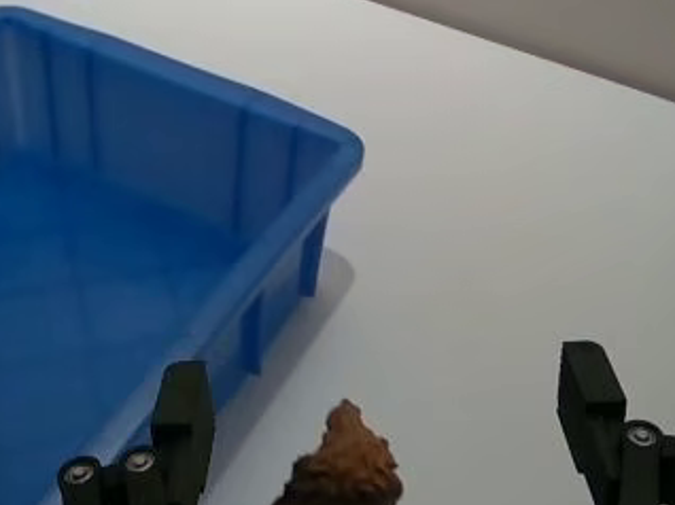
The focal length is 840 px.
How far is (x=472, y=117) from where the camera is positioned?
472 millimetres

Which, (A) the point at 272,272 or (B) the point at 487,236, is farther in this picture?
(B) the point at 487,236

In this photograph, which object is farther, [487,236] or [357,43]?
[357,43]

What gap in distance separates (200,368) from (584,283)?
25.6cm

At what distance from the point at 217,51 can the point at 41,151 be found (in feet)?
0.448

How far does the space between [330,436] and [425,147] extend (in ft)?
0.792

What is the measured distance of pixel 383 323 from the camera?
1.156 ft

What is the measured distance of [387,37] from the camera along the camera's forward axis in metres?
0.525

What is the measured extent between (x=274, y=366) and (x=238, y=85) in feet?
0.367

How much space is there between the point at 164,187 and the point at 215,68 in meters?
0.124

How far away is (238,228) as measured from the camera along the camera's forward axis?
368mm

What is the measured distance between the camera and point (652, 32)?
19.69 inches

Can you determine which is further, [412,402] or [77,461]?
[412,402]

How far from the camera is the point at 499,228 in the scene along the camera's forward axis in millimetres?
406

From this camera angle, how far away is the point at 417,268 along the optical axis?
37.8cm

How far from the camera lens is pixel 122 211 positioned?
0.374m

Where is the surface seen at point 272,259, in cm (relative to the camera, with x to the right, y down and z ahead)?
(-2.0, 0.2, 27.0)

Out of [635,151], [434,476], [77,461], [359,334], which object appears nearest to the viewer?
[77,461]

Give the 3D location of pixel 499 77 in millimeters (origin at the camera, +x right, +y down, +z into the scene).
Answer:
(101, -109, 508)

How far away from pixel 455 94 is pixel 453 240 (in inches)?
5.03

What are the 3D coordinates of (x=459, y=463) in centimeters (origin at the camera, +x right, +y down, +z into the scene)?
(4.4, 7.5, 30.9)

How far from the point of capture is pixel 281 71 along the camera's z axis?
48.2cm

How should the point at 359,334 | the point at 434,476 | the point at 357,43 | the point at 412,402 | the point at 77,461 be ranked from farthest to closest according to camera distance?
the point at 357,43 > the point at 359,334 > the point at 412,402 > the point at 434,476 > the point at 77,461
